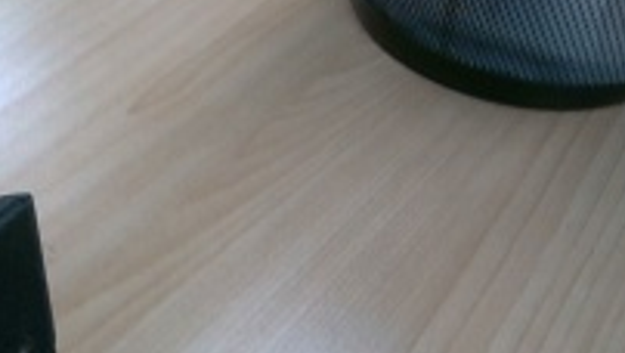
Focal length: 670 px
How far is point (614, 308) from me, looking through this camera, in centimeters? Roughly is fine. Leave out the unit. 24
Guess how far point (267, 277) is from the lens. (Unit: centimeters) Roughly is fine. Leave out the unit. 24
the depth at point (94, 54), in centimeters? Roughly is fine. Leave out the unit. 33
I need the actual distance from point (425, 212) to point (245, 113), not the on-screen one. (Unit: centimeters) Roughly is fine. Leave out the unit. 9
